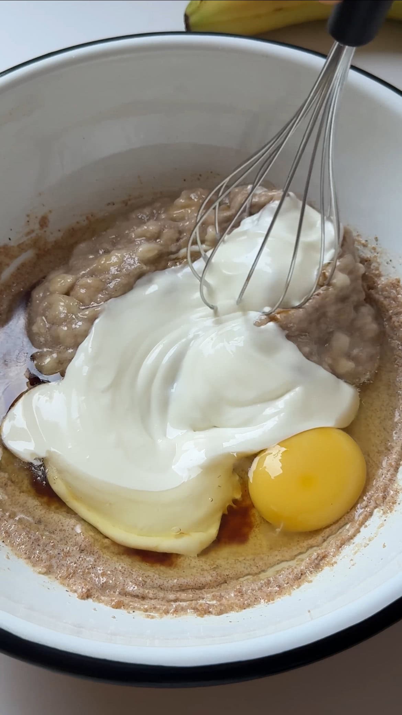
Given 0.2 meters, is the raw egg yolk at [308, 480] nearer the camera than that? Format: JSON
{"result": false}
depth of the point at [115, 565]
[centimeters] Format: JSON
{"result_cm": 27.2}
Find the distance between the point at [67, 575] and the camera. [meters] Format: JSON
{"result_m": 0.260}
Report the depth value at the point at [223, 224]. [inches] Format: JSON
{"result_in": 12.1}
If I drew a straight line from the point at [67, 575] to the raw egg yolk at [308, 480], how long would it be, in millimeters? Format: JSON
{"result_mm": 89}
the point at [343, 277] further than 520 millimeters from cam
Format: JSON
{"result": false}
